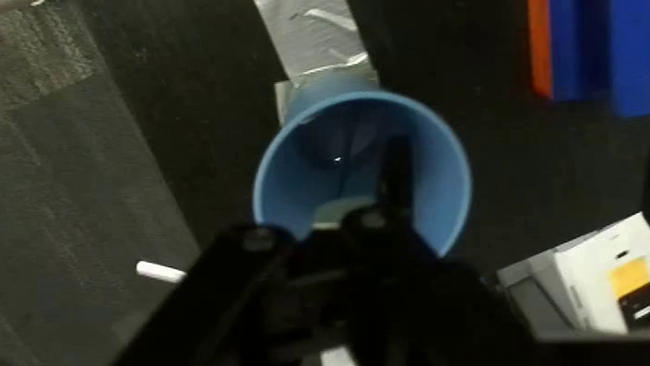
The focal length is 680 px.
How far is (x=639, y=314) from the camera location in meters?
1.112

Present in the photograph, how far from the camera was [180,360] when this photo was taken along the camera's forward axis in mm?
91

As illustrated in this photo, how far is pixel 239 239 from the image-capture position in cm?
11.6

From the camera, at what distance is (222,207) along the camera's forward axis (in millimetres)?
465

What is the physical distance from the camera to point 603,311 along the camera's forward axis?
3.668 feet

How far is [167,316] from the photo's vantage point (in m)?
0.099

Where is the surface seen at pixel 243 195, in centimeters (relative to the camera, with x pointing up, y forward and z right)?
(-0.8, 46.4, -5.3)

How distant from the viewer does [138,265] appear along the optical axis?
1.483 m

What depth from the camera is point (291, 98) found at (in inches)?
16.06

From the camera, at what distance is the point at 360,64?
16.59 inches

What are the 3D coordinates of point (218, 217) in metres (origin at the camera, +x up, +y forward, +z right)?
(-0.022, 0.468, -0.069)
